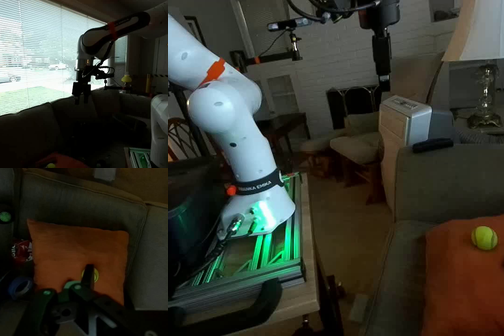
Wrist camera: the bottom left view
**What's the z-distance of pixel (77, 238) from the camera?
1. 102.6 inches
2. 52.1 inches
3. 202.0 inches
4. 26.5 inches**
4.

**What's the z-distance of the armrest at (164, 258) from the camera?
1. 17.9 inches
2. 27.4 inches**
2.

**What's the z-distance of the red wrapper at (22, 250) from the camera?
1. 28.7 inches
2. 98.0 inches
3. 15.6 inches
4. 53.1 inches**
1.

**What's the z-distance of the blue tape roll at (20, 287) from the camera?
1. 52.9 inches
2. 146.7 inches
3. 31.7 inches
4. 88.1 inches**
3.

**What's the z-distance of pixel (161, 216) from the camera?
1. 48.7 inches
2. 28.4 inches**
2.

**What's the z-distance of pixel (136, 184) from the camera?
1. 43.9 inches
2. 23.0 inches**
1.

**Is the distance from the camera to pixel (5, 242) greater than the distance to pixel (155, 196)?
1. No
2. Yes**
1.

